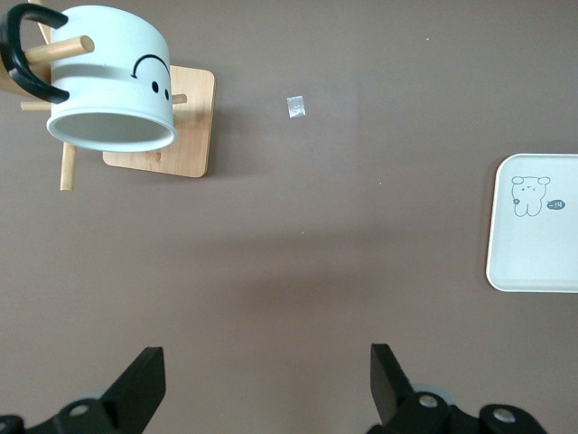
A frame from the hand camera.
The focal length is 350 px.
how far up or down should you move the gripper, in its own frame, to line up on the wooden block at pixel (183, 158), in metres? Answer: Up 0.12 metres.
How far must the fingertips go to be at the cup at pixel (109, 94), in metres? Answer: 0.21 metres.
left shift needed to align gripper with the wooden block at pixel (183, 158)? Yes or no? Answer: Yes.
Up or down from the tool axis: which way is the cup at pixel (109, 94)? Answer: Up.
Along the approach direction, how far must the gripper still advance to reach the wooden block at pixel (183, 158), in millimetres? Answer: 381 millimetres.
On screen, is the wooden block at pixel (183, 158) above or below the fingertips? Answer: Above.
